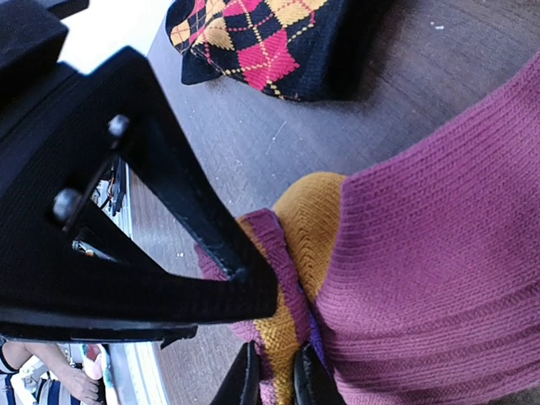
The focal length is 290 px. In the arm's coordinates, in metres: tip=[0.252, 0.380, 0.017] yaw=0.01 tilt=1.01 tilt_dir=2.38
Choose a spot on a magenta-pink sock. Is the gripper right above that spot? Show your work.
Magenta-pink sock: at (439, 278)
Where the gripper would land: (302, 347)
Error right in the image ≈ 0.055 m
Error up in the image ≈ 0.026 m
Image right, in the arm's axes = (cos(yaw), sin(yaw)) = (cos(0.01), sin(0.01)) = (1.000, 0.010)
Image up, in the arm's axes = (-sin(yaw), cos(yaw)) = (-0.010, 1.000)
Move = error right · image right + error up · image up = 0.055 · (1.000, 0.010) + 0.026 · (-0.010, 1.000) = (0.055, 0.027) m
Target = tip + move = (0.252, 0.380) + (0.055, 0.027) = (0.307, 0.407) m
Distance to move = √(0.055² + 0.027²) = 0.061 m
Lined up (within 0.02 m)? 0.061 ≥ 0.02, so no
